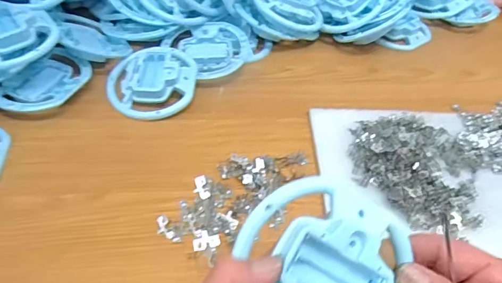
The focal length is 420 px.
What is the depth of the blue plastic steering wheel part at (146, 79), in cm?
47.4
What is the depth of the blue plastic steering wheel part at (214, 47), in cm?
52.0
